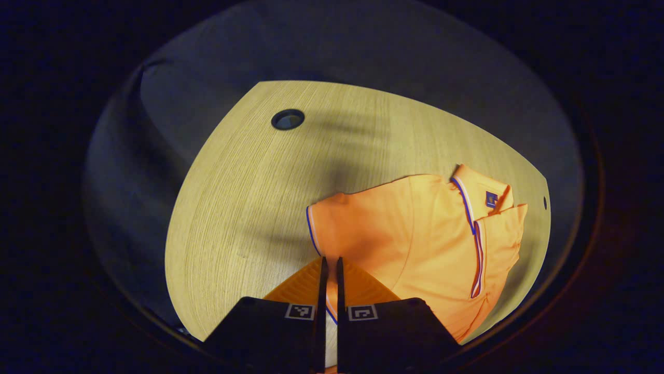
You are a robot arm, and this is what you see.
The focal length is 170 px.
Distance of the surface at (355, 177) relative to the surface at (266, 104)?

I'd say 24.2 cm.

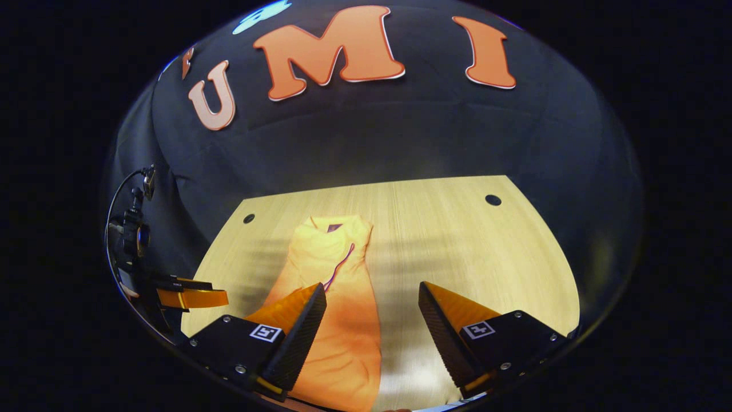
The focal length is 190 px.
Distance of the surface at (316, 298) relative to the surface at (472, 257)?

I'd say 33.0 cm.

